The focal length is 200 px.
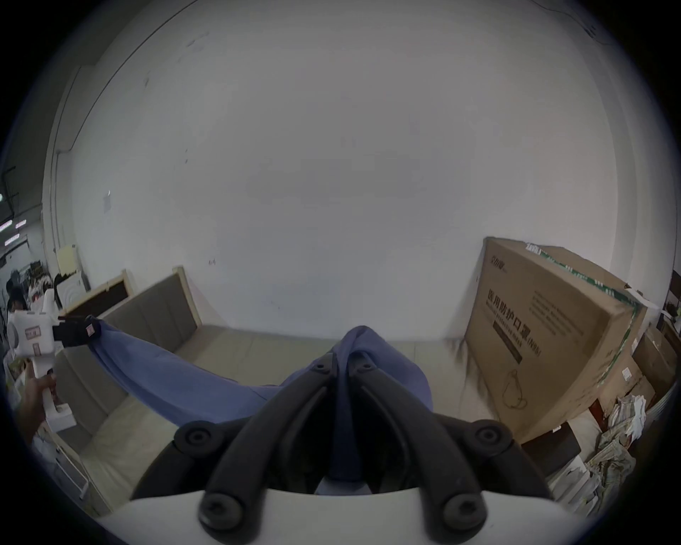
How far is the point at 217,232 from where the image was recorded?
0.824 metres

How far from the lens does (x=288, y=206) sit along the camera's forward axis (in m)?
0.744

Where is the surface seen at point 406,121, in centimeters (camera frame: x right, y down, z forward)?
(23.9, -54.4, 56.7)

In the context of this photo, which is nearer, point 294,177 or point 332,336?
point 294,177

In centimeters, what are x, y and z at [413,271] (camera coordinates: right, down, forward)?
(29.1, -0.6, 77.1)

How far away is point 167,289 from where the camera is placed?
0.806 meters

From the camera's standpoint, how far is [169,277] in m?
0.822

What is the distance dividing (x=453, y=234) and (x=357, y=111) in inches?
23.19

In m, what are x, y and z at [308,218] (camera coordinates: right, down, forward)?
(-0.124, -0.211, 0.751)

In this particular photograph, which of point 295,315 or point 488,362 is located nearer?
point 488,362

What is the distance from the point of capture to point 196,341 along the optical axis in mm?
868

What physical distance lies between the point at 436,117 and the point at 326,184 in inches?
19.50

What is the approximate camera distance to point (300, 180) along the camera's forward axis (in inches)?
27.60

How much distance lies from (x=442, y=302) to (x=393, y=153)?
2.087ft

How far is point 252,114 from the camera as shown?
612 mm

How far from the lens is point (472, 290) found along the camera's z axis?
758 millimetres

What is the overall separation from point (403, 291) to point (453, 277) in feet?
0.727

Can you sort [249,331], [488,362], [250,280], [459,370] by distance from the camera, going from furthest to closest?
1. [249,331]
2. [250,280]
3. [459,370]
4. [488,362]

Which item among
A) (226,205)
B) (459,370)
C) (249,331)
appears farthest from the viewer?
(249,331)

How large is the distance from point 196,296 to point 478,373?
1.464 meters

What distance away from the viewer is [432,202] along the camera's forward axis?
26.19 inches

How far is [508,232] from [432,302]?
0.460m

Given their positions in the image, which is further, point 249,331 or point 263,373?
point 249,331
